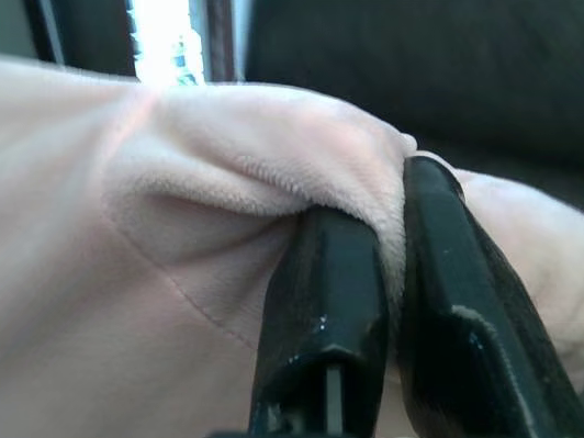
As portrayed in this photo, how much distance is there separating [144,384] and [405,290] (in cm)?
5.8

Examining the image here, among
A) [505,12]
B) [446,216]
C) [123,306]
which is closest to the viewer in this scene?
[446,216]

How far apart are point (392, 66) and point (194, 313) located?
0.45 metres

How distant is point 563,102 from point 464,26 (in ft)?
0.39

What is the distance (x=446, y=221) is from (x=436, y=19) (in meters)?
0.44

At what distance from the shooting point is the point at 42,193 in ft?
0.31

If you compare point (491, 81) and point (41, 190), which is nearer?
point (41, 190)

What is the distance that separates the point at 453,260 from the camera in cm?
6.0

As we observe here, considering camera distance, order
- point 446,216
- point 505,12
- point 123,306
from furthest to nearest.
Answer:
point 505,12, point 123,306, point 446,216

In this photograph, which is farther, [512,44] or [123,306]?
[512,44]

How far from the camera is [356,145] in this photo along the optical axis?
0.07 metres

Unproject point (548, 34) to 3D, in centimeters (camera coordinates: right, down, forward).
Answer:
(23.6, -17.0, 39.2)

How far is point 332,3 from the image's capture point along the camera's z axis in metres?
0.50

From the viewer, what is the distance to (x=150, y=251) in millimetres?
82

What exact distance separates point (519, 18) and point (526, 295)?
0.43 m

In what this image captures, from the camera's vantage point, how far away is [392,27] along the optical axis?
46.3 cm

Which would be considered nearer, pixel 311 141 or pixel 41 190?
pixel 311 141

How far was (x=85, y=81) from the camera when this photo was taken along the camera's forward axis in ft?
0.38

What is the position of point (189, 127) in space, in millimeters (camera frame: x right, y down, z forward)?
(-18, -16, 79)

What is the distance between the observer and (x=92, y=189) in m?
0.08

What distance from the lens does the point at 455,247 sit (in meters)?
0.06

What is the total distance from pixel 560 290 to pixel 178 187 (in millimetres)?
73

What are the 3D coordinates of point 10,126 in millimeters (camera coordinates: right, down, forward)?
(-69, -23, 111)
